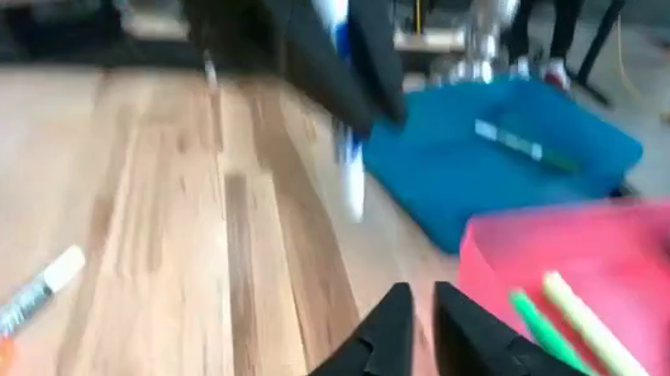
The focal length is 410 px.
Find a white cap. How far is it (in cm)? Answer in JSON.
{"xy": [65, 267], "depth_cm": 28.6}
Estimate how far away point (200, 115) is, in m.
0.459
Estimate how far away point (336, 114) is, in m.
0.132
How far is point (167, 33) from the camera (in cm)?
57.3
